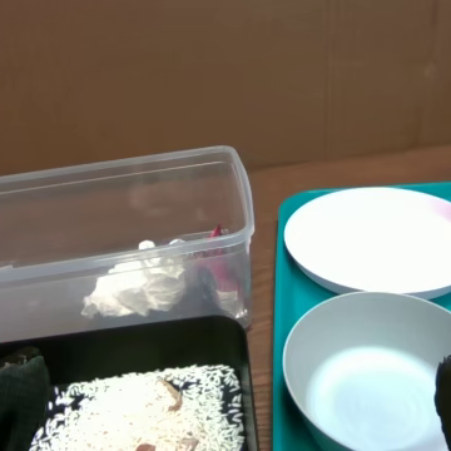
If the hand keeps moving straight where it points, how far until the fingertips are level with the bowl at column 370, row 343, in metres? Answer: 0.149m
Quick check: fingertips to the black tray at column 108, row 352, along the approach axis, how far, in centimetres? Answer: 14.8cm
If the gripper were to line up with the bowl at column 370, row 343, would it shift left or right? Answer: right
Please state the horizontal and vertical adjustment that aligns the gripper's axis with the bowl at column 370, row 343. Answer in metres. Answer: right: 0.089m and down: 0.127m
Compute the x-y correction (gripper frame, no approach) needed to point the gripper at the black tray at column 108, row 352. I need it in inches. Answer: left: 3.8in and down: 5.3in
